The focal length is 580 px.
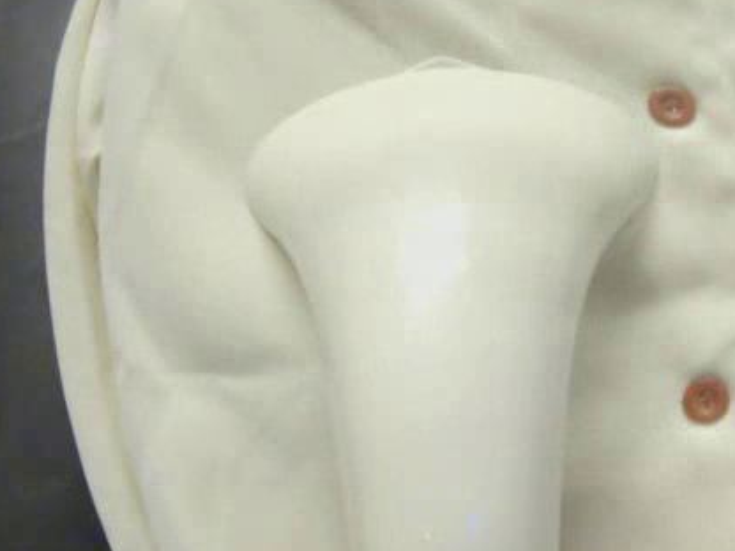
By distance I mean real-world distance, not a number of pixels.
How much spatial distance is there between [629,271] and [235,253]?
0.361 feet

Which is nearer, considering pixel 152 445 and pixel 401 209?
pixel 401 209

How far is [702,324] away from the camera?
0.145 m

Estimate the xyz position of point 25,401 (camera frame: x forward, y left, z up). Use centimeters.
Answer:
(29.6, 20.7, -6.6)

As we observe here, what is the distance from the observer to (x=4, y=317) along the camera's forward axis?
0.298m

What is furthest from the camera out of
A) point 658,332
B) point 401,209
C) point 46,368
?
point 46,368

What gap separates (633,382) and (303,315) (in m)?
0.096

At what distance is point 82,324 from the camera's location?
193 millimetres

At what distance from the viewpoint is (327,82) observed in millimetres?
164

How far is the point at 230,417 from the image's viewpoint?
16.7cm

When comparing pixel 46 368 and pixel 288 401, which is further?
pixel 46 368

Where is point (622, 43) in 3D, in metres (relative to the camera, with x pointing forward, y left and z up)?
(0.148, -0.067, 0.085)

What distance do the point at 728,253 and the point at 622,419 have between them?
6.5 cm

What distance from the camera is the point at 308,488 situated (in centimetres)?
16.3

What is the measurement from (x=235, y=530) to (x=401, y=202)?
0.132 meters

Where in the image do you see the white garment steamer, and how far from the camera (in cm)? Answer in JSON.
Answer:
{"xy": [454, 362], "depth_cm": 9.3}

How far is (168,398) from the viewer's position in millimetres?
171

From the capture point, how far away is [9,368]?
0.294m
